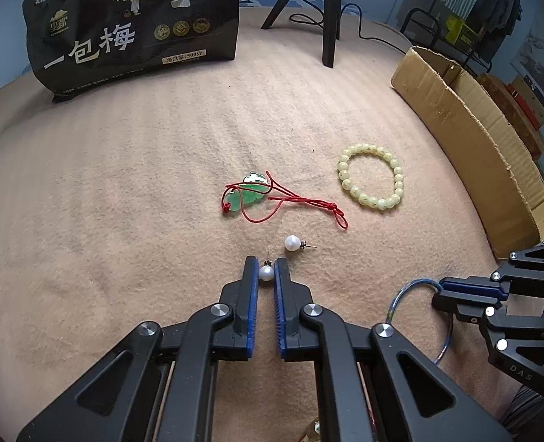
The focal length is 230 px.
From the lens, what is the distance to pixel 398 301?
130 mm

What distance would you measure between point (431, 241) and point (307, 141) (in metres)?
0.127

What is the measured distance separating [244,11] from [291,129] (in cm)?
32.0

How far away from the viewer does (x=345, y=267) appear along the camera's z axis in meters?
0.135

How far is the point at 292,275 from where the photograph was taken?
128 mm

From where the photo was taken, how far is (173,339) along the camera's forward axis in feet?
0.224

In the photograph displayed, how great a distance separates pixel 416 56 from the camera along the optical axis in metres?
0.171

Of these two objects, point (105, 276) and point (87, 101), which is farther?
point (87, 101)

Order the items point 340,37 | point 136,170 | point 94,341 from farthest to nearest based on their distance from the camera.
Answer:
point 340,37 > point 136,170 > point 94,341

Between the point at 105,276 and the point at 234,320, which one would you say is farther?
the point at 105,276

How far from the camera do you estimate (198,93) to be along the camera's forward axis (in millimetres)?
177

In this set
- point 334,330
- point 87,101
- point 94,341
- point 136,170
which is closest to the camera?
point 334,330

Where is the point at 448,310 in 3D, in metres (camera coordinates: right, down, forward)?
(0.126, 0.067, 0.122)

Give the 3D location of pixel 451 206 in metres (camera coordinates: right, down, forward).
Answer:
(0.168, -0.010, 0.170)

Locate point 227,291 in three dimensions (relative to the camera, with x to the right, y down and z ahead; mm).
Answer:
(-19, 30, 95)

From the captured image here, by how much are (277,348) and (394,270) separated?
89mm

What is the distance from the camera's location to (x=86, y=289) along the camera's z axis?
0.103 metres

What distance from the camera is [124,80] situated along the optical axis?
17.6cm

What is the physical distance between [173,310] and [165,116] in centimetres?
14.6

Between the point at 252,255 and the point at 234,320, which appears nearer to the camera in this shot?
the point at 234,320

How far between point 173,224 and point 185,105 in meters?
0.107

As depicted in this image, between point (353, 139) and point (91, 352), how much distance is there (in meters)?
0.246

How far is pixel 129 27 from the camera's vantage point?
13.2cm
